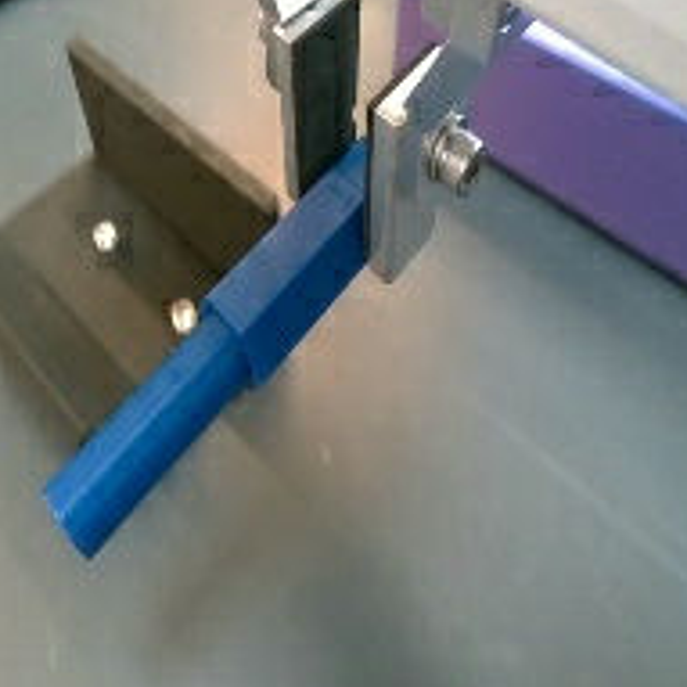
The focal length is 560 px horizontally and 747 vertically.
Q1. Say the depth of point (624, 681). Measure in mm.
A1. 168 millimeters

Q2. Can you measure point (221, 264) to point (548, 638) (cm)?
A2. 15.4 centimeters

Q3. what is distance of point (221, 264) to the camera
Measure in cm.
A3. 22.7 centimeters

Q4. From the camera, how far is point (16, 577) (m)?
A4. 0.175 meters

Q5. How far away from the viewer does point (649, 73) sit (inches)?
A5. 2.5 inches

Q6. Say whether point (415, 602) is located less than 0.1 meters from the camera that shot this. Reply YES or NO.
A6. NO

